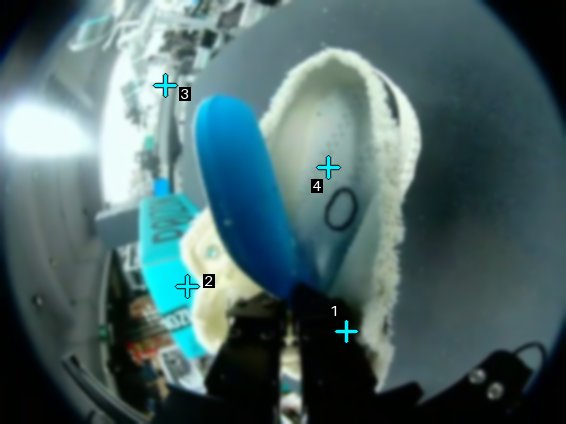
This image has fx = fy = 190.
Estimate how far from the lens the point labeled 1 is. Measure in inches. Approximately 2.7 inches
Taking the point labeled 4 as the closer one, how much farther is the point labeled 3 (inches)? Approximately 107.2 inches
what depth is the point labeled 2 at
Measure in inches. Approximately 10.3 inches
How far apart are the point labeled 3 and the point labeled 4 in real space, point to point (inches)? Approximately 196.6 inches
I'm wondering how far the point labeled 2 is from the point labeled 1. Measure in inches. Approximately 11.1 inches
